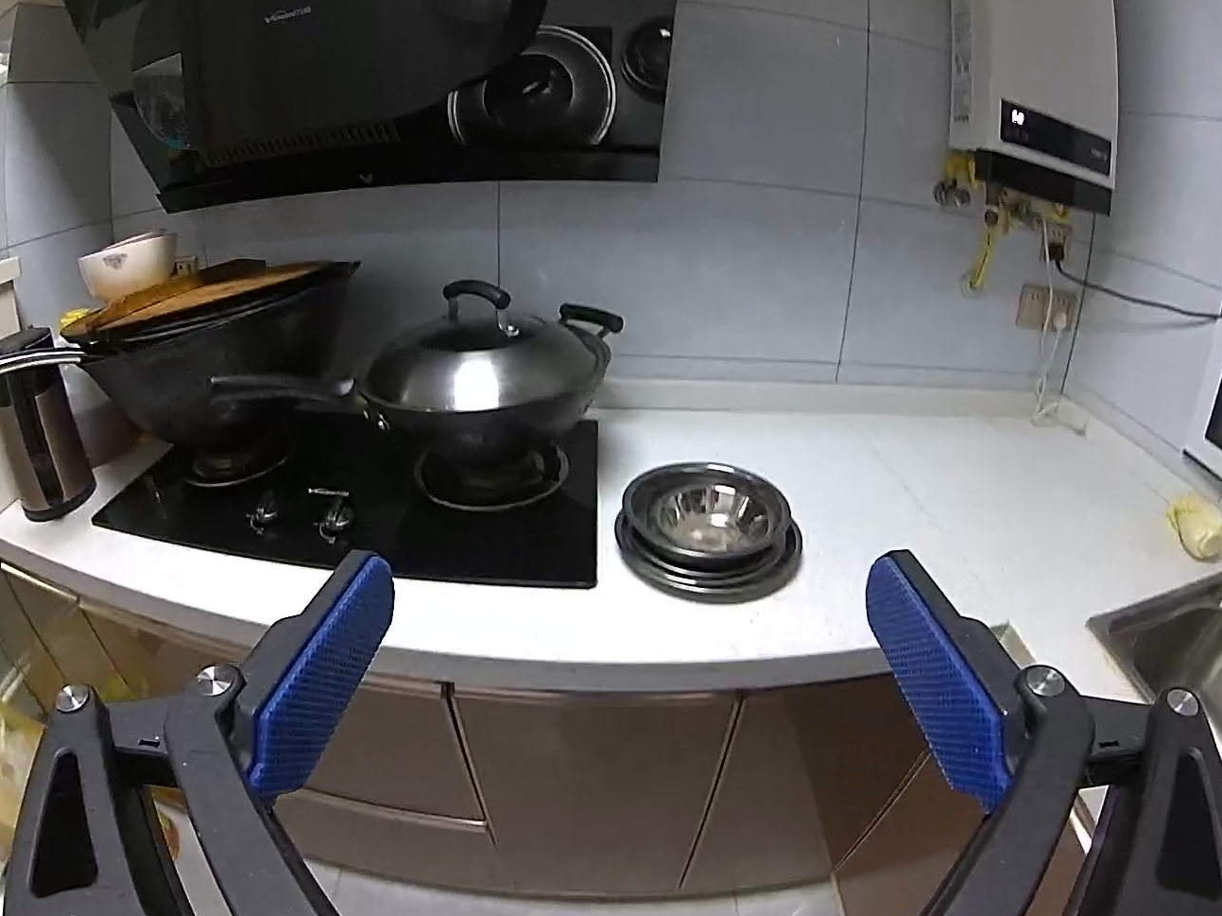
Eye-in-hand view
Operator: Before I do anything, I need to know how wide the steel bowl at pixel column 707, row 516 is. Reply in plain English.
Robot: Edge to edge, the steel bowl at pixel column 707, row 516 spans 17 cm.
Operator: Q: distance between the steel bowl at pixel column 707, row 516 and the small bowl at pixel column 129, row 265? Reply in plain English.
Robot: The vector from the steel bowl at pixel column 707, row 516 to the small bowl at pixel column 129, row 265 has a length of 83 cm.
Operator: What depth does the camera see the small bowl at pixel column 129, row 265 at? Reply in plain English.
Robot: The z-distance from the camera to the small bowl at pixel column 129, row 265 is 57 cm.
